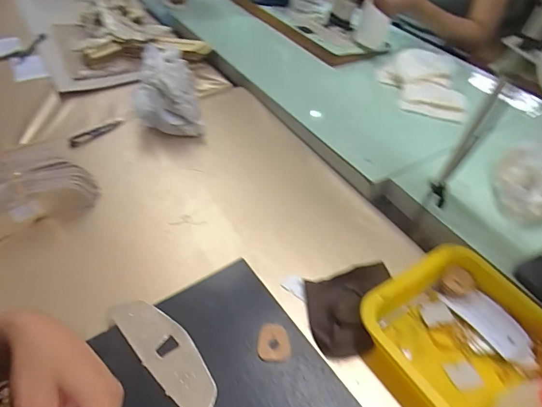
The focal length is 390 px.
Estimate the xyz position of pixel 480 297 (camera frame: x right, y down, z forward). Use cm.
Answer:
(25.9, 11.7, 47.9)

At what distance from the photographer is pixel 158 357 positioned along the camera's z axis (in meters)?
0.398

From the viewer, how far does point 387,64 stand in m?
0.859

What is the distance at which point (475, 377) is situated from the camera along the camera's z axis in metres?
0.434

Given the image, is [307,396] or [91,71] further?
[91,71]

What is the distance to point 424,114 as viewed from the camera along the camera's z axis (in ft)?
2.477

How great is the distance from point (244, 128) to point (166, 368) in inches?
18.04

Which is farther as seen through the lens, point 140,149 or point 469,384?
point 140,149

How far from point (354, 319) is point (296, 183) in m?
0.291

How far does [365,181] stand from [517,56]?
25.1 centimetres

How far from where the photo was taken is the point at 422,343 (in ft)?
1.506

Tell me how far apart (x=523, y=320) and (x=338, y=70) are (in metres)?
0.588

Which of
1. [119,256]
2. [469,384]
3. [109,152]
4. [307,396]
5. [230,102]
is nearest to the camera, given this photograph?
[307,396]

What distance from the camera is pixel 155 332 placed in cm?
41.6

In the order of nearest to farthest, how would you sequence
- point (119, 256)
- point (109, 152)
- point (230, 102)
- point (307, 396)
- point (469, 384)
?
point (307, 396), point (469, 384), point (119, 256), point (109, 152), point (230, 102)

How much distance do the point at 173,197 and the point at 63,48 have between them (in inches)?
20.60

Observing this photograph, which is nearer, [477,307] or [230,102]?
[477,307]

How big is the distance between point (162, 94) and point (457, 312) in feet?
1.775

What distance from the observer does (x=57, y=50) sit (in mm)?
848

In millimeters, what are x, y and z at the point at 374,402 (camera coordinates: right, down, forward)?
(108, 207, 404)

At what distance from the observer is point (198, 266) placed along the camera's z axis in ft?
1.661

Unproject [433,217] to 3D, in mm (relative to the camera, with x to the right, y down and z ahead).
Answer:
(240, 21, 572)

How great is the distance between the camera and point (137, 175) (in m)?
0.615
